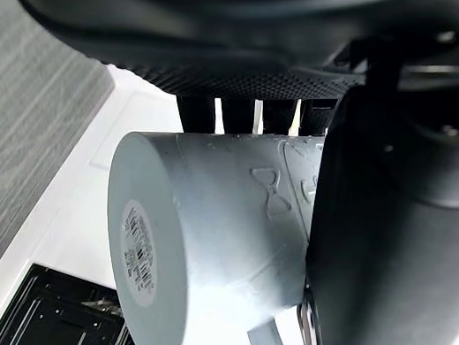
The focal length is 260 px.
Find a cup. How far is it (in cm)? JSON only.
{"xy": [211, 211], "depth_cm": 6.8}
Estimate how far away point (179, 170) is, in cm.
7.0
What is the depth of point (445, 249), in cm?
4.7
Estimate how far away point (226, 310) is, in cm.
6.7
